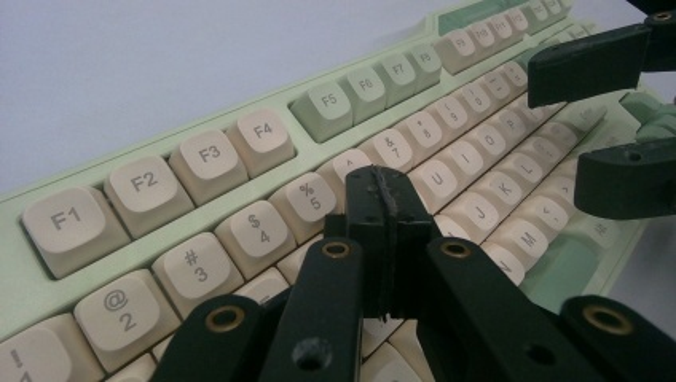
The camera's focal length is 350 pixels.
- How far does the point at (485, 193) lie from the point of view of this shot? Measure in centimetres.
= 13.4
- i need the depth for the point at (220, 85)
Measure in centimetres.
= 16.6
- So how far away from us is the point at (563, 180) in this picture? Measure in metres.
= 0.149
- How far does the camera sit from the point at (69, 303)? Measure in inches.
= 3.3
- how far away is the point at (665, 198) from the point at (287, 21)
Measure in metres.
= 0.191
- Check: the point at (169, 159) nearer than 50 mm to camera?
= no
